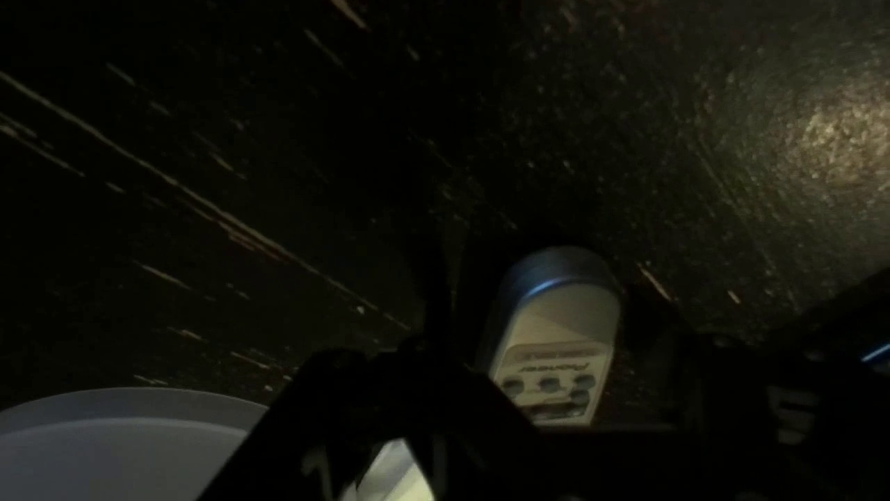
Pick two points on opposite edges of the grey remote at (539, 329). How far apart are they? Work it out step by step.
Physical size ~ 4.1 cm
Edges: (489, 313), (614, 353)
Size in the image = sqrt((614 - 489)**2 + (353 - 313)**2) = 131 px
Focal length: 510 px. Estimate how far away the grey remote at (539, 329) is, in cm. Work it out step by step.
Depth = focal length * physical size / size in the image = 510 * 4.1 / 131 = 16.0 cm
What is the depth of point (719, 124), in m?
0.141
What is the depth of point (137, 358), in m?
0.166
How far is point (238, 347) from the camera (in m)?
0.169
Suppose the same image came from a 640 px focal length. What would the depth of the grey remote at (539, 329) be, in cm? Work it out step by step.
Depth = focal length * physical size / size in the image = 640 * 4.1 / 131 = 20.0 cm
